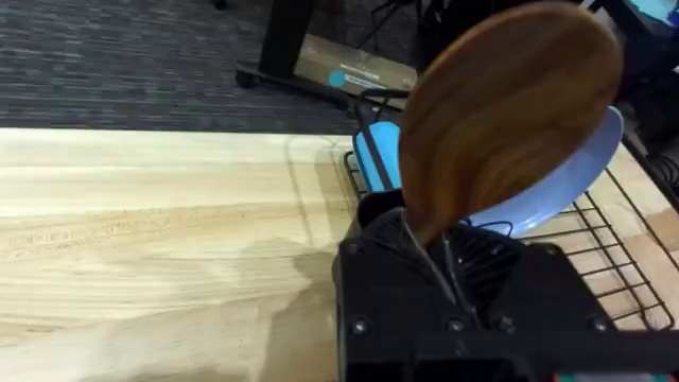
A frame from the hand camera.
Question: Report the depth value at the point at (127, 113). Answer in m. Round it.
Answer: Approximately 1.42 meters.

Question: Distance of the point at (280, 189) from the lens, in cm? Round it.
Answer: Approximately 39 centimeters.

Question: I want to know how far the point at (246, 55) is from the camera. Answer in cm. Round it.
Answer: Approximately 179 centimeters.

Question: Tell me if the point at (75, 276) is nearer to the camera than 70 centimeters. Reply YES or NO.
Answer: YES.

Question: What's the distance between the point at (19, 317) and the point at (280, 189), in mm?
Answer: Approximately 221 millimeters.

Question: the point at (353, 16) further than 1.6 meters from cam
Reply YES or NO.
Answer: YES.

